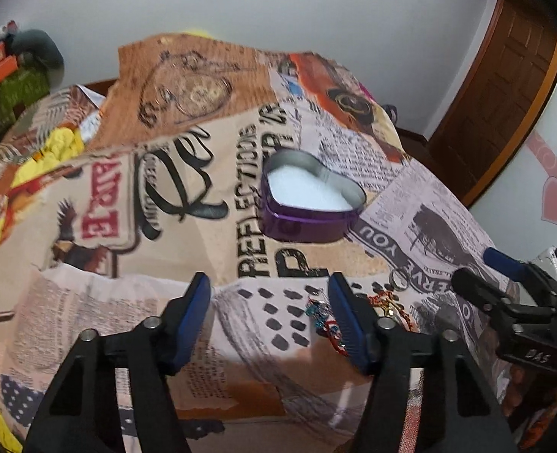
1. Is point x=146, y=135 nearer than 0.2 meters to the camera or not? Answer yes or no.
No.
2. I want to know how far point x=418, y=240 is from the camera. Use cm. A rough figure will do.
23 centimeters.
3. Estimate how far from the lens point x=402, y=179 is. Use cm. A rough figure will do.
30 centimeters.
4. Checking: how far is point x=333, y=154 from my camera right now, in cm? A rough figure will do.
29 centimeters.
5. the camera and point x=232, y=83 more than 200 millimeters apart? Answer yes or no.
Yes.
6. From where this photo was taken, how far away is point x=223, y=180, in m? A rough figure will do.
0.23 meters.
